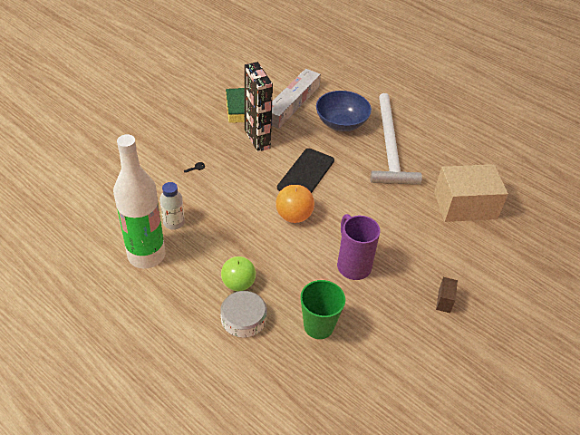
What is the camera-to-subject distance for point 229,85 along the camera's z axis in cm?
169.9

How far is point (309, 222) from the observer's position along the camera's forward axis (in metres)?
1.39

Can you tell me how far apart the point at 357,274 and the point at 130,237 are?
1.440ft

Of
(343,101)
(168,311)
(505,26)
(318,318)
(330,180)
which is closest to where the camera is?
(318,318)

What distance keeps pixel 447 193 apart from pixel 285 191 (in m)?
0.34

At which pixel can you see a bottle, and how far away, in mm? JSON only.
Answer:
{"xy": [171, 207], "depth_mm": 1311}

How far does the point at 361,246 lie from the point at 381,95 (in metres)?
0.58

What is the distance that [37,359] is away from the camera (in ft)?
3.76

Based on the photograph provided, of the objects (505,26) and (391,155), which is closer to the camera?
(391,155)

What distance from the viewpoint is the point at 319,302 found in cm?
121.5

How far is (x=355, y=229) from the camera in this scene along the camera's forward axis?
128.6cm

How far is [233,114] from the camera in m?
1.58

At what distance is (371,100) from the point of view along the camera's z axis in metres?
1.68

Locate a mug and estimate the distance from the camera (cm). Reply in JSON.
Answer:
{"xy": [356, 252], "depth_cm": 123.5}

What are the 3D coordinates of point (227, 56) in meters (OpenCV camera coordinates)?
(-0.169, -0.437, 1.785)

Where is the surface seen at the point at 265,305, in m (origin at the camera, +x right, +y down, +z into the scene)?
(-0.044, 0.162, 1.208)

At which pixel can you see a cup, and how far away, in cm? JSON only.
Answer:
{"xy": [321, 304], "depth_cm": 121.8}

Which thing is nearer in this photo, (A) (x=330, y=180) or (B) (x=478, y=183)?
(B) (x=478, y=183)

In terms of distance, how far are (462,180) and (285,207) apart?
37.7cm

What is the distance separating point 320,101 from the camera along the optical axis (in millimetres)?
1606

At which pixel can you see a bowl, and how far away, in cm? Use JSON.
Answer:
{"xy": [343, 110], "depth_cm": 163.9}
